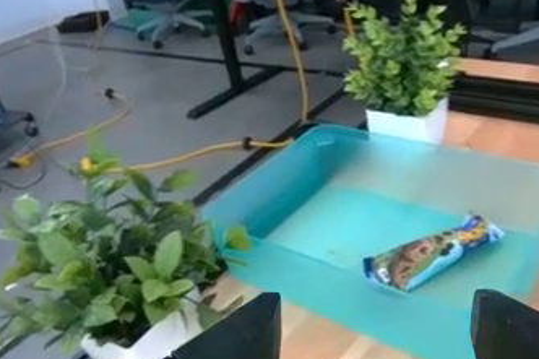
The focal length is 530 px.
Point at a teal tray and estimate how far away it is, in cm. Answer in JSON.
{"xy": [357, 190], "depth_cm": 55.9}
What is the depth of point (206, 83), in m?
3.42
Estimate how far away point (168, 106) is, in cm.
319.8
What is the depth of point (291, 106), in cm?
293.6
